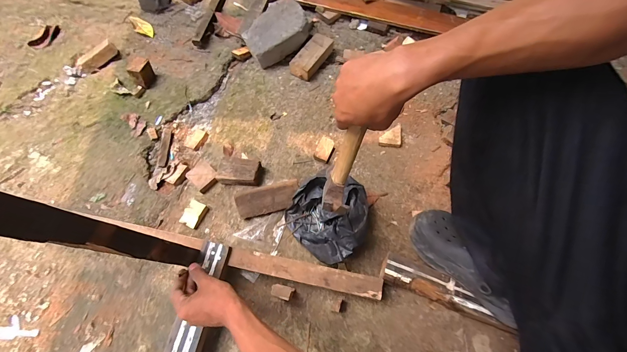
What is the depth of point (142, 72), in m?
0.817
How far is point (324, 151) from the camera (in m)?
0.696
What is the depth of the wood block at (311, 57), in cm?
85.7
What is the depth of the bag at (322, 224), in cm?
61.9
